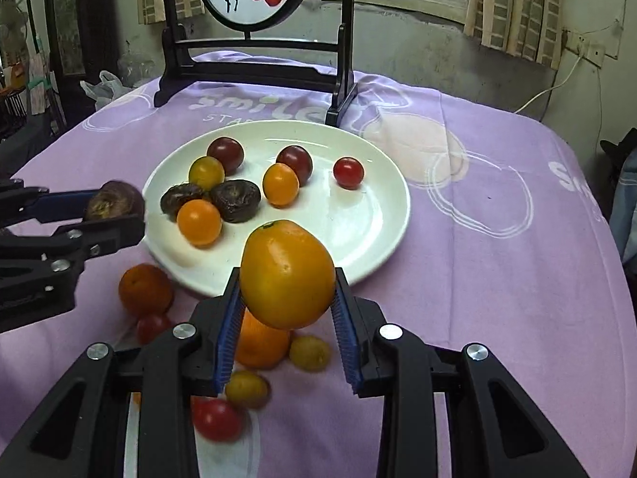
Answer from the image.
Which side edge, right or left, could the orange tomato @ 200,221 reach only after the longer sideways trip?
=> right
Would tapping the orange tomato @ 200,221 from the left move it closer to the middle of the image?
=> yes
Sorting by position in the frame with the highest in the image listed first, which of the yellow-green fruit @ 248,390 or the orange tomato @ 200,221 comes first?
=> the orange tomato
